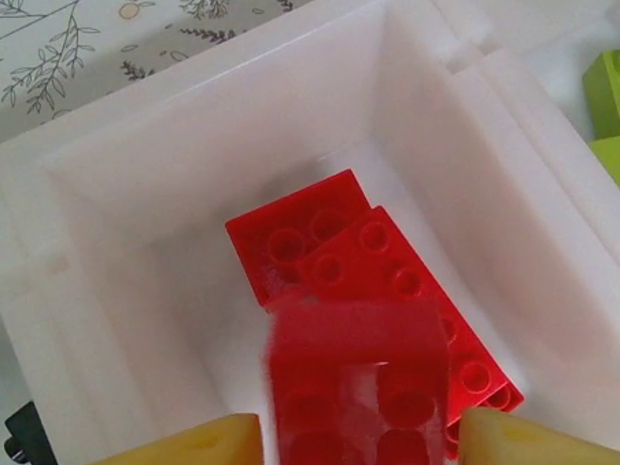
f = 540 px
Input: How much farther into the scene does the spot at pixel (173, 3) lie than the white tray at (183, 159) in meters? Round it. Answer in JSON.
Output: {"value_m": 0.08}
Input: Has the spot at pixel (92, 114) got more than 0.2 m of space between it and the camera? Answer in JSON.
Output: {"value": false}
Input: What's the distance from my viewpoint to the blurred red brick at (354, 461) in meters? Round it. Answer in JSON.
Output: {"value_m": 0.09}
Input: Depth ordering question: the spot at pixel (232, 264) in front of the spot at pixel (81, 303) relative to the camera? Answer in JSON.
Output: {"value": false}
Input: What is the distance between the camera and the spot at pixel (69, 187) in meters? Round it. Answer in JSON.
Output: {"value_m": 0.14}
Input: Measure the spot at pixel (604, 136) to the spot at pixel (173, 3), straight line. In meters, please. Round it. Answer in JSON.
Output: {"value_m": 0.19}
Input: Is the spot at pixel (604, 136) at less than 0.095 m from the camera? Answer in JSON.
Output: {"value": false}
